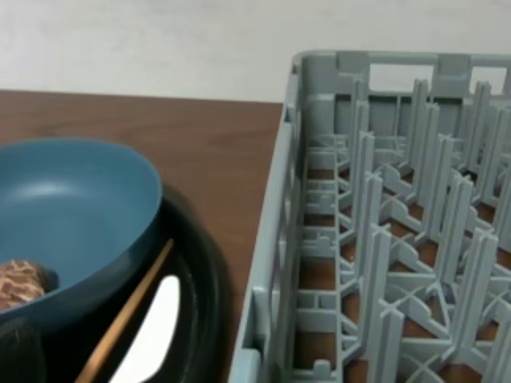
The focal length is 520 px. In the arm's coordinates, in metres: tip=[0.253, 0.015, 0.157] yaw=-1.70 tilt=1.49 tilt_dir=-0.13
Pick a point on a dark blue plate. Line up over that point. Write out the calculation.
Dark blue plate: at (49, 201)
Going straight down, the gripper lands: below the image
Gap right in the image ≈ -0.209 m
Gap up in the image ≈ 0.279 m
Image right, in the arm's axes = (cos(yaw), sin(yaw)) = (cos(-1.70), sin(-1.70)) = (-0.129, -0.992)
Image up, in the arm's axes = (-sin(yaw), cos(yaw)) = (0.992, -0.129)
Move = gap right * image right + gap up * image up = -0.209 * (-0.129, -0.992) + 0.279 * (0.992, -0.129) = (0.304, 0.171) m
New position = tip + move = (0.253, 0.015) + (0.304, 0.171) = (0.557, 0.186) m
Distance to move = sqrt(0.304^2 + 0.171^2) = 0.349 m
Already lined up (within 0.02 m)? 0.349 >= 0.02, so no
